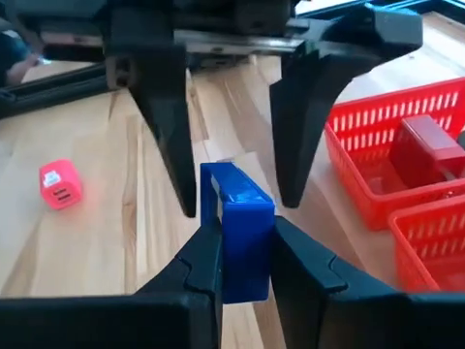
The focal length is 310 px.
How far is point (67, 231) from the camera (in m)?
0.313
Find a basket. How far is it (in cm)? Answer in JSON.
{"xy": [458, 234], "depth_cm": 21.3}
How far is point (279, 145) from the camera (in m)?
0.174
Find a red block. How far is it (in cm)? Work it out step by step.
Location: (60, 180)
Endpoints: (51, 162), (68, 206)
Apparent span = √((68 − 51)² + (206 − 162)²) = 47 px
Actual span ≈ 5.0 cm
Depth = focal length × actual span / apparent span = 310 × 5.0 / 47 = 33.0 cm
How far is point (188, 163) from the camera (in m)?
0.141
